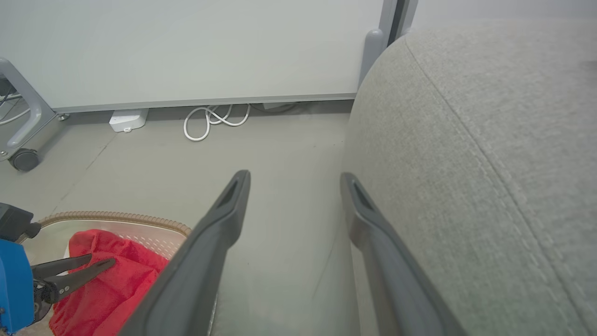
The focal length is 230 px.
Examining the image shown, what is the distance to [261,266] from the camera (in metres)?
0.416

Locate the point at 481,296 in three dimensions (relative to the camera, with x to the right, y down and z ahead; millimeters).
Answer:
(82, 58, 97)

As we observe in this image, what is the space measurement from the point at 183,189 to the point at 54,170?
401 millimetres

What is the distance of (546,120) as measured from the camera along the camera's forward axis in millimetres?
116

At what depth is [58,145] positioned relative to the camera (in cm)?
65.8

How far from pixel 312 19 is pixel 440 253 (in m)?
0.526

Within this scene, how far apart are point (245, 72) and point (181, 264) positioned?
1.955ft

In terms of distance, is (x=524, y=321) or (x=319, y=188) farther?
(x=319, y=188)

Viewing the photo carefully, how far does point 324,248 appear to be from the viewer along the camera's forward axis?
434 mm

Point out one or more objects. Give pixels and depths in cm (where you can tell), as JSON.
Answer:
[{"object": "white cable", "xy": [209, 122]}, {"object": "caster wheel", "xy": [24, 159]}, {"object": "white box", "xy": [127, 120], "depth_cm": 67.7}]

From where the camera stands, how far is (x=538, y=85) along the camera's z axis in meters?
0.134

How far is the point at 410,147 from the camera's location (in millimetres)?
168

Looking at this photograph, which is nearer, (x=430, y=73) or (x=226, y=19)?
(x=430, y=73)

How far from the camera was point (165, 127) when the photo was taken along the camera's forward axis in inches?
27.26

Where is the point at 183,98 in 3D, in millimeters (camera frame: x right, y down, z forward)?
(-319, -192, 640)

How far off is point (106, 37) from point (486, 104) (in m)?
0.727

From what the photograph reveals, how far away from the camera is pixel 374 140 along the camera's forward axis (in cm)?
22.3

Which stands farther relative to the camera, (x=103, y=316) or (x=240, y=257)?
(x=240, y=257)
